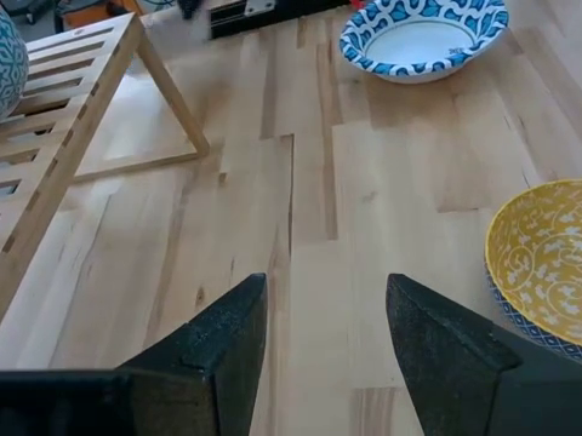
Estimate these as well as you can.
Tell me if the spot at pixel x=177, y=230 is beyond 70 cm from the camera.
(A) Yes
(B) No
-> (B) No
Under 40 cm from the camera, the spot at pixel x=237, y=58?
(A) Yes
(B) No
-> (B) No
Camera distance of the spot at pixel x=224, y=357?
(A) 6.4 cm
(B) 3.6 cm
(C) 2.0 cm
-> (A) 6.4 cm
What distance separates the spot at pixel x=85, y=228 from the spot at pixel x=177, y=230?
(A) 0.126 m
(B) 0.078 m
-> (A) 0.126 m
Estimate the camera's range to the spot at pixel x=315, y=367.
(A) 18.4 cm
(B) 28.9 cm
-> (B) 28.9 cm
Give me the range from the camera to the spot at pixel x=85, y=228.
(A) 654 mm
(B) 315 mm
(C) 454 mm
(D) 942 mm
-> (C) 454 mm
